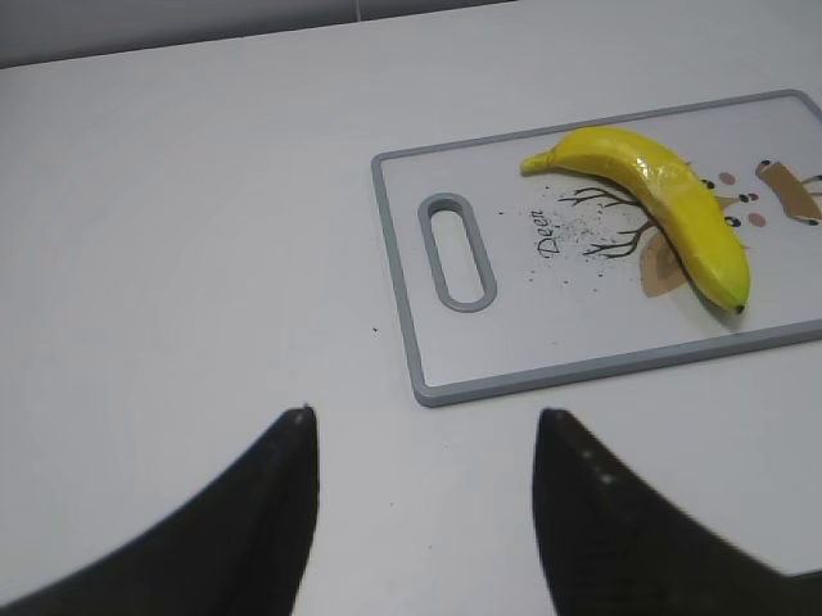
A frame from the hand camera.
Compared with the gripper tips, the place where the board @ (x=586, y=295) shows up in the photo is higher.
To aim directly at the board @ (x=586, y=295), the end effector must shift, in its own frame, down.
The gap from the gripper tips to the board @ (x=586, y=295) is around 12.3 inches.
